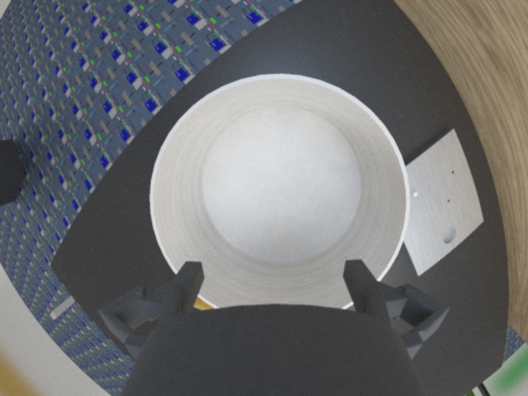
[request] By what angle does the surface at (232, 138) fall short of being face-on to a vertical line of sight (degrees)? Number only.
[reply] 0
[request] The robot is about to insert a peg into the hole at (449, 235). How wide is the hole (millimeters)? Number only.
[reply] 32
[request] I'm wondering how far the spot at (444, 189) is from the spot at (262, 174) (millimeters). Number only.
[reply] 294
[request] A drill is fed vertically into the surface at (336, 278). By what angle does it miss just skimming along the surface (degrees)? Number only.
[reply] 1
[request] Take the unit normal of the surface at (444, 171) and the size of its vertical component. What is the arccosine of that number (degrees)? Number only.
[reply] 0
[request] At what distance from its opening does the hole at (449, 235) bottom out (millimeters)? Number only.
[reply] 8
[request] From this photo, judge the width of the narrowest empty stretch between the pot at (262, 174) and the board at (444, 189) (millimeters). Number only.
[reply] 18
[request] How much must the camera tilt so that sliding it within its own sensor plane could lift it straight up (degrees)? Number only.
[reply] 75
